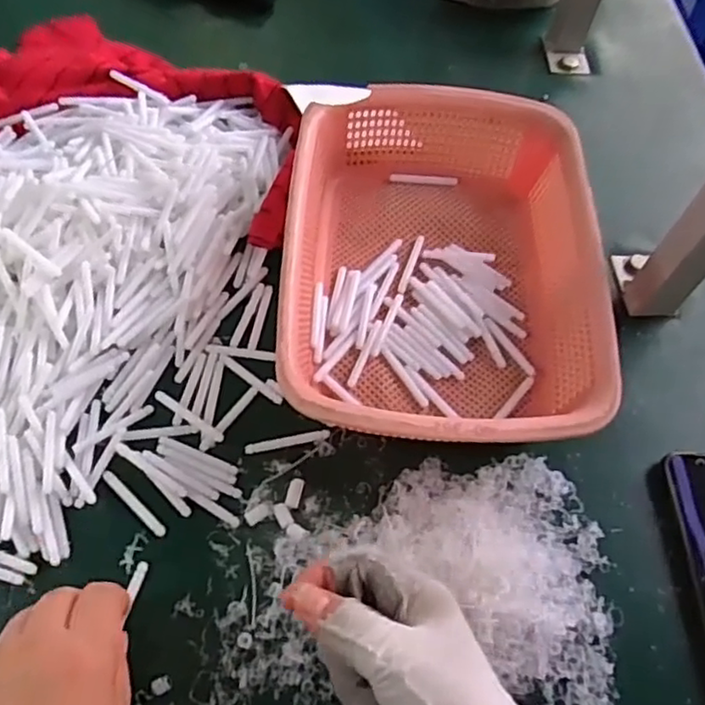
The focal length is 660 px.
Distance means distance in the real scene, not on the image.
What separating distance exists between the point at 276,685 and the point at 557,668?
0.542 ft

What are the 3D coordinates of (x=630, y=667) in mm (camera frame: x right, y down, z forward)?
(166, 188, 395)

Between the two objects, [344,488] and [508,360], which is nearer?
[344,488]

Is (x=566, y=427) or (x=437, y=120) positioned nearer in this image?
(x=566, y=427)

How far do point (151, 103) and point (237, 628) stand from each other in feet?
1.450

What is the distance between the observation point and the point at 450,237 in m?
0.553

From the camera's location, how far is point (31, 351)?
1.519ft

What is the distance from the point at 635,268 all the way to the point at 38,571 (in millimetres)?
487

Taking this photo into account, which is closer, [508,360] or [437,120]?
[508,360]

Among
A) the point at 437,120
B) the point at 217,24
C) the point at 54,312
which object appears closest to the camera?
the point at 54,312

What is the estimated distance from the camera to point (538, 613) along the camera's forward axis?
0.392 meters

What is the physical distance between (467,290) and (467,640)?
0.925ft

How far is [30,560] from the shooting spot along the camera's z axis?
1.331 feet

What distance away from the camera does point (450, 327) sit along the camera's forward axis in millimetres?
502

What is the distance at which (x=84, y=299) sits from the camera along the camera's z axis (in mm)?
483

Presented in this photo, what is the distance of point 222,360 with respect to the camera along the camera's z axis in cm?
48.5

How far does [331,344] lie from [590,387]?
181 mm

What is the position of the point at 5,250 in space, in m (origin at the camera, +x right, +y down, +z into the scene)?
(-0.254, -0.075, 0.479)

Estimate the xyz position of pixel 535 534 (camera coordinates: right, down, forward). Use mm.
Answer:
(118, 117, 427)

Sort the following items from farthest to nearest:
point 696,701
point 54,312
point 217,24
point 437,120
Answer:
point 217,24 → point 437,120 → point 54,312 → point 696,701

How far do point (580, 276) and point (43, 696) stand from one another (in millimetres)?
404

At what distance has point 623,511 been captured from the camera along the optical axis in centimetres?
45.0

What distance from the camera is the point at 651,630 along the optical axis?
1.343 ft
